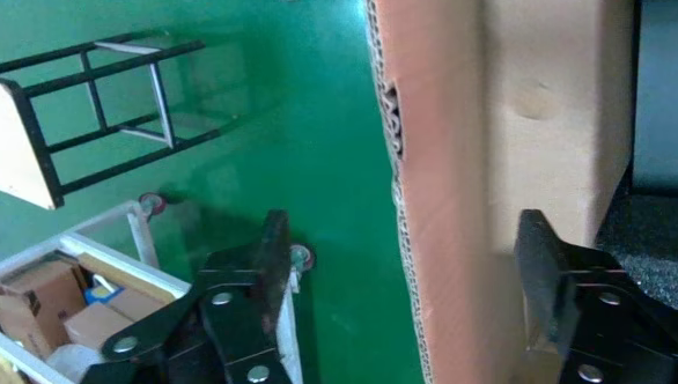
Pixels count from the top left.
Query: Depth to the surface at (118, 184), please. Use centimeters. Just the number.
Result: 205.2
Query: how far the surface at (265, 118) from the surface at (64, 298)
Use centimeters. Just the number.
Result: 76.8
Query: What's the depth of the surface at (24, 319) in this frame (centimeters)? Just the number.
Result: 139.9
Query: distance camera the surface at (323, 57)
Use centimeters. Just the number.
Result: 123.2
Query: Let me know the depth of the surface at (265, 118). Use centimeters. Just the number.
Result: 143.3
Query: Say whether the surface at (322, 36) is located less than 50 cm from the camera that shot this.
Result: no
